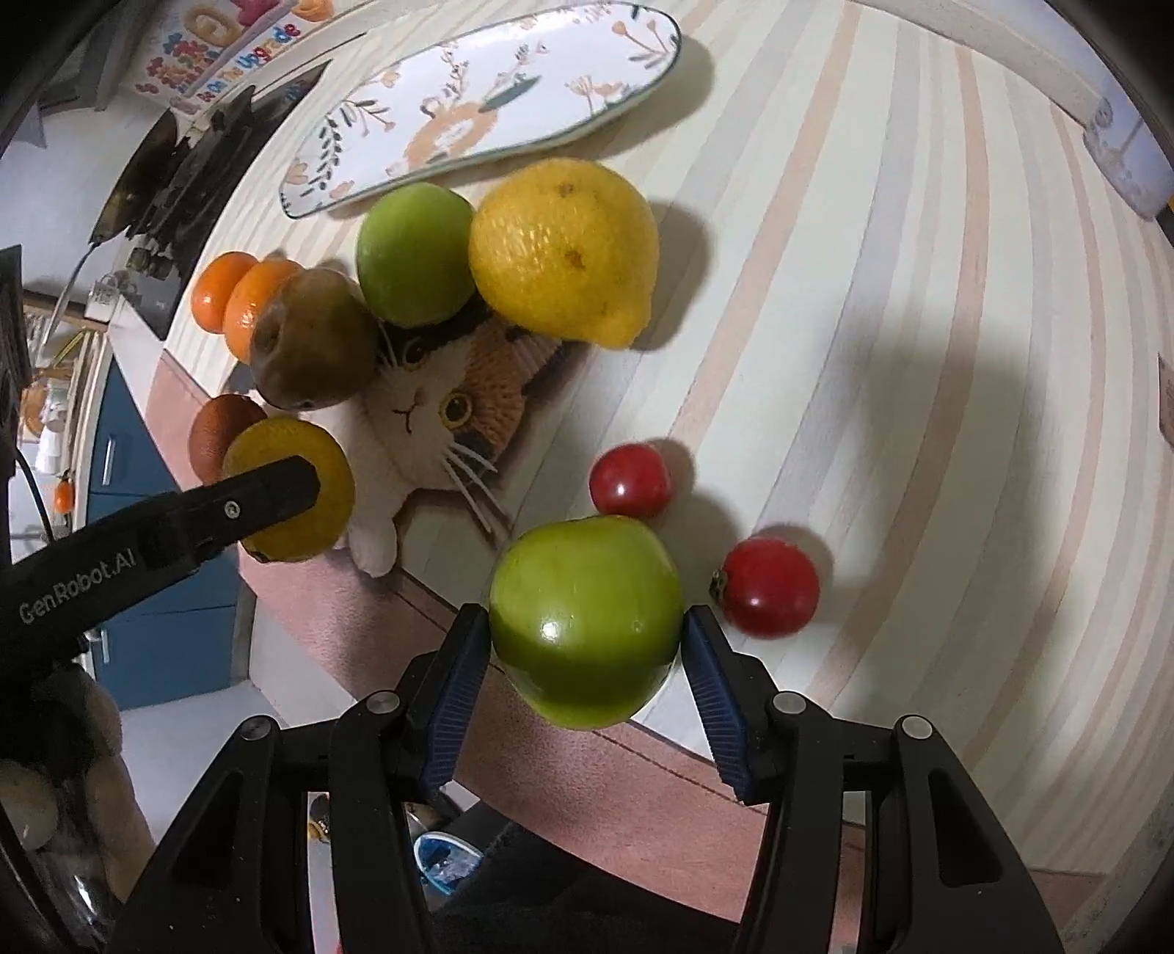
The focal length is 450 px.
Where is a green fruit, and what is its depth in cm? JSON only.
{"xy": [585, 597], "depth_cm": 10.2}
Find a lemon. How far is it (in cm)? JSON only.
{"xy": [564, 249], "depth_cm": 11.1}
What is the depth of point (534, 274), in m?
0.117
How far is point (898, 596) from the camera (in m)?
0.125
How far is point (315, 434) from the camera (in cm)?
14.7
